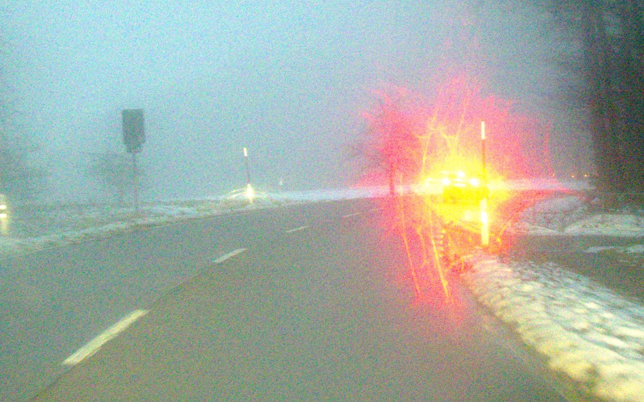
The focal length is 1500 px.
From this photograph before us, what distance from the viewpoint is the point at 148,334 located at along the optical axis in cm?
1350

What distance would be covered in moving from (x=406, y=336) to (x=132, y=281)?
22.6 feet

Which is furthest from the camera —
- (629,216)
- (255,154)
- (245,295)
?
(255,154)

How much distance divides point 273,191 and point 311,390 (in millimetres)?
44750

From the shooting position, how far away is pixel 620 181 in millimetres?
39617

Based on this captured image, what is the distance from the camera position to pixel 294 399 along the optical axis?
33.3ft

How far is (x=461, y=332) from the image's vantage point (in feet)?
46.4

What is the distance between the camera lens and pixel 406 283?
2017cm

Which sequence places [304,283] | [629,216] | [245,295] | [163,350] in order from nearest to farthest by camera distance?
[163,350] → [245,295] → [304,283] → [629,216]

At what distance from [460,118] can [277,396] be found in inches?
649

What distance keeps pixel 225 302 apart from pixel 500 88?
422 inches

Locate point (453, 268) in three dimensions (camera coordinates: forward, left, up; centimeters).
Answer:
(2344, -206, -105)

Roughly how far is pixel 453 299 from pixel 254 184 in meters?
38.3

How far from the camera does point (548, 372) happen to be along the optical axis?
446 inches

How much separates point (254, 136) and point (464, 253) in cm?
2931

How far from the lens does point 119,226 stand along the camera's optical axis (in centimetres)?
3500

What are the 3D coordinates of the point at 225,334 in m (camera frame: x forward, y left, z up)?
(13.86, 0.89, -1.23)

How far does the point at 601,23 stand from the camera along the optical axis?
3963cm

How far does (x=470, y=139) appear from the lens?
26.1m

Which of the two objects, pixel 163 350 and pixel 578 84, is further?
pixel 578 84

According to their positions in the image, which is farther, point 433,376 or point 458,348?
point 458,348

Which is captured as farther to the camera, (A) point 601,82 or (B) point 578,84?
(B) point 578,84

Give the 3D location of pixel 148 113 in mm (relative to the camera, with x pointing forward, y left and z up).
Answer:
(39160, 4526, 2267)
